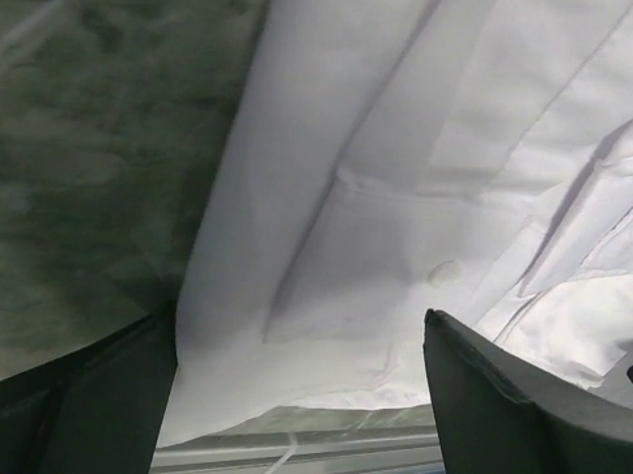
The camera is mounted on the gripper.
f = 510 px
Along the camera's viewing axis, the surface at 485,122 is 13 centimeters out.
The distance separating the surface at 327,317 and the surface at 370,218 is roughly 4 centimeters.
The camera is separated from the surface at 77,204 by 11 centimeters.
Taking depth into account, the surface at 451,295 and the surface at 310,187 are 8 centimeters apart.
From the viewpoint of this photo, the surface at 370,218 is 14 centimeters away.
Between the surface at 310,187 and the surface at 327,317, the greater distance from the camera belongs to the surface at 327,317.
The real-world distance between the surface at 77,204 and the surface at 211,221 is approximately 3 centimeters.
